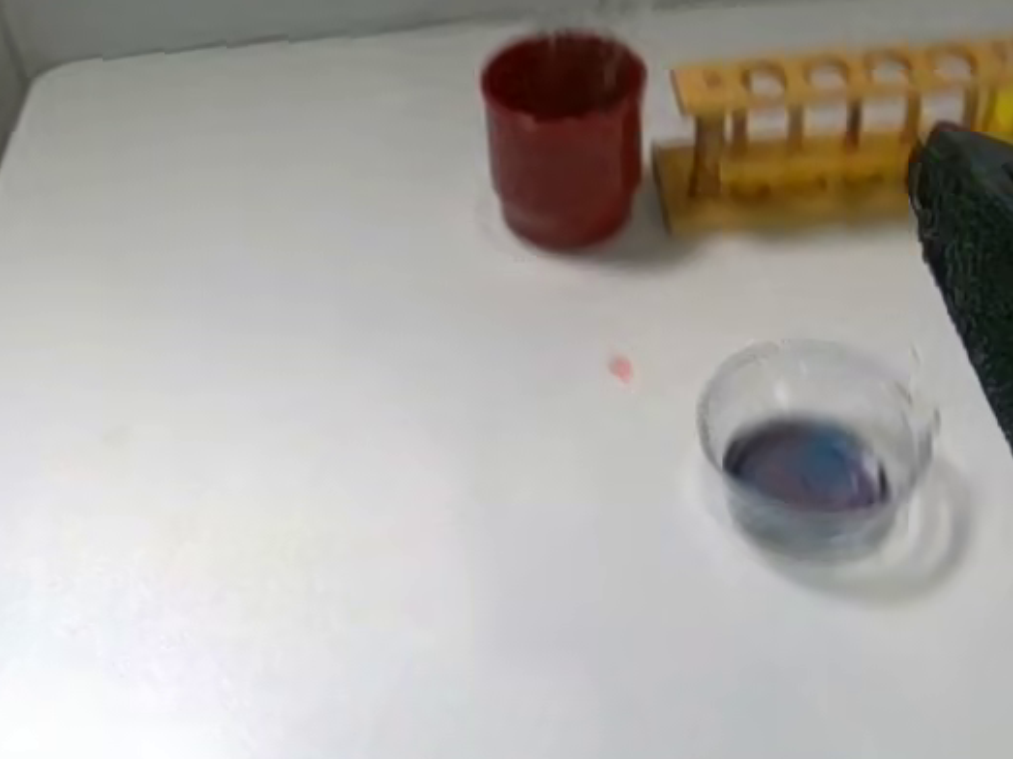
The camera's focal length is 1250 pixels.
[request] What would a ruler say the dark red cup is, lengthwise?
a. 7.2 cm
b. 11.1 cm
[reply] b
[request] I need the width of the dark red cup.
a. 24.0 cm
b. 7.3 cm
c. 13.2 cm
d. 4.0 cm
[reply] b
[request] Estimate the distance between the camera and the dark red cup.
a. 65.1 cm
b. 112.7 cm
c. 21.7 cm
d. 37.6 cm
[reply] a
